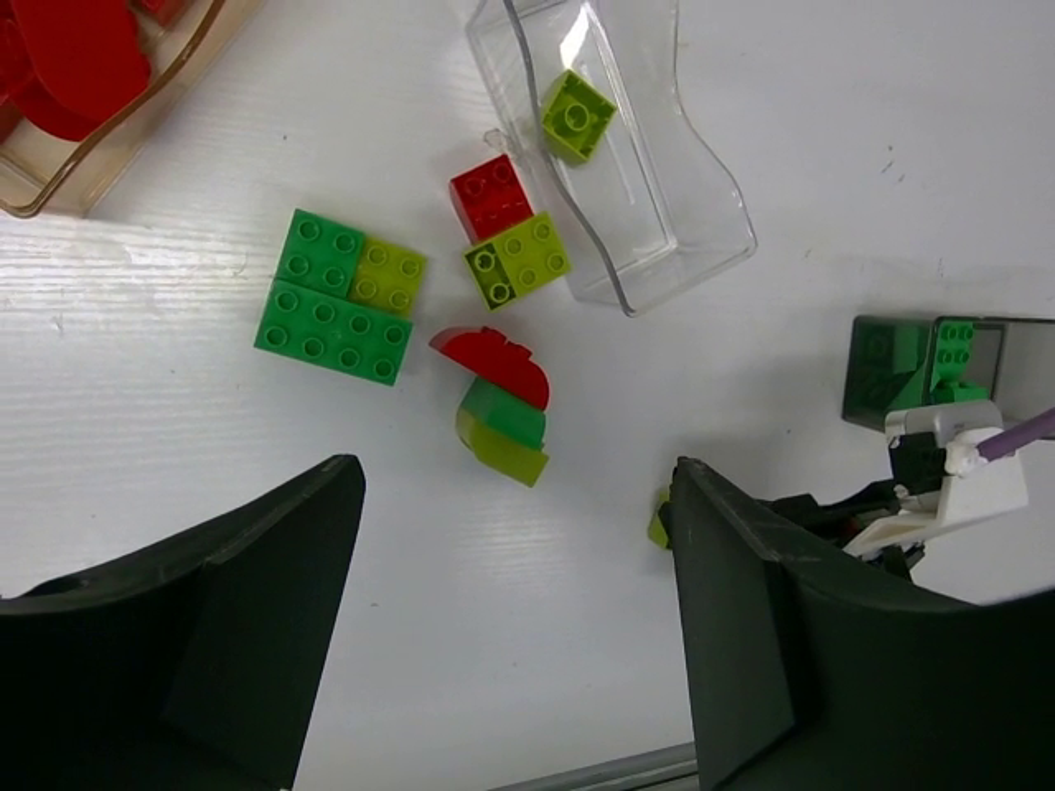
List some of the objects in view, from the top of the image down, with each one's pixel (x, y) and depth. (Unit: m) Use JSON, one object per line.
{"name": "red toy block", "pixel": [86, 55], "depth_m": 0.237}
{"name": "green toy block", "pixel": [576, 116], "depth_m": 0.328}
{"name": "clear plastic bin", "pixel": [38, 170], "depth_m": 0.269}
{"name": "red toy block", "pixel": [488, 200], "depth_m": 0.317}
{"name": "clear plastic bin", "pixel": [655, 215], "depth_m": 0.370}
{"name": "green toy block", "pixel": [318, 254], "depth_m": 0.288}
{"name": "green toy block", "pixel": [531, 254], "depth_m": 0.311}
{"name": "green toy block", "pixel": [388, 277], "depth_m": 0.309}
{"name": "lime green toy block", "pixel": [493, 284], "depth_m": 0.305}
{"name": "green toy block", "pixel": [300, 323], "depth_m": 0.282}
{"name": "green toy block", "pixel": [953, 338], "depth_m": 0.431}
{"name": "red toy block", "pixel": [487, 353], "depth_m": 0.320}
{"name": "clear plastic bin", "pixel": [895, 363], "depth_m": 0.409}
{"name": "green toy block", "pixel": [488, 402], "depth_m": 0.322}
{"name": "lime green toy block", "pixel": [490, 447], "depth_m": 0.328}

